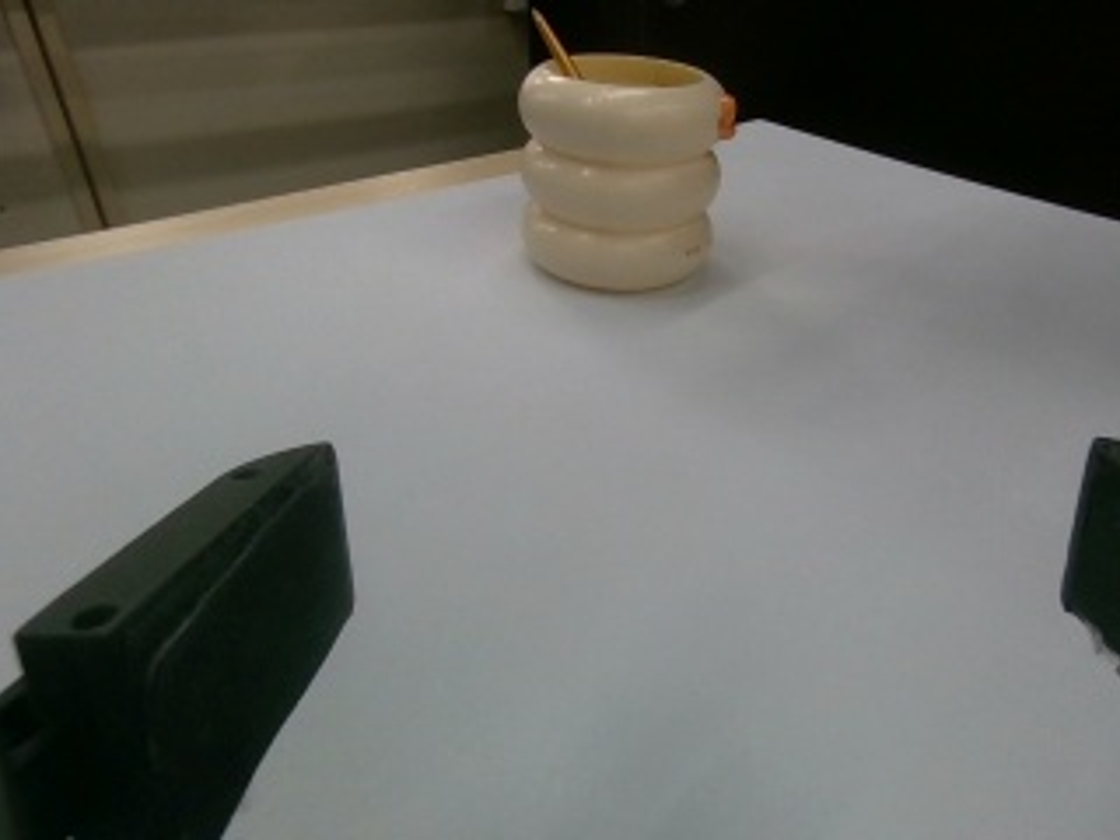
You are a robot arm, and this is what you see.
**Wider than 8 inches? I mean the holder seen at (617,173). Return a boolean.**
false

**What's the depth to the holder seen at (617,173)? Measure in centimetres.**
35.4 centimetres

